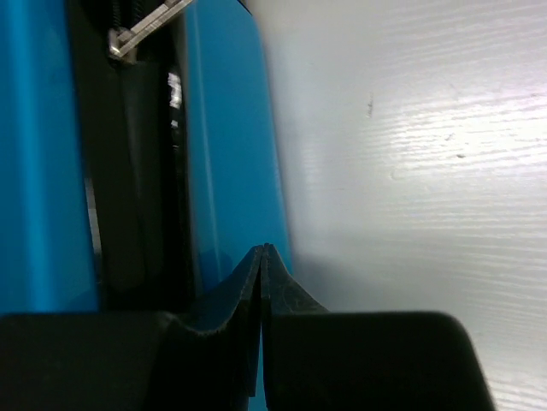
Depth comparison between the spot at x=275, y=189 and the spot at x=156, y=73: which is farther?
spot at x=275, y=189
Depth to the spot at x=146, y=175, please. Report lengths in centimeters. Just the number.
13.3
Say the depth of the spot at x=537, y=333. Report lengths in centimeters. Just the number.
17.0
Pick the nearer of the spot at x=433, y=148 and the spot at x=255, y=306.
spot at x=255, y=306
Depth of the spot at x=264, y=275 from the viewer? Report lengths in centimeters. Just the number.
10.9
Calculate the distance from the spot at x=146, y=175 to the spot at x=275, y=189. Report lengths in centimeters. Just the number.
9.5
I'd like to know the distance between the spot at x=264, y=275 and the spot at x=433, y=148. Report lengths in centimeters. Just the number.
14.0
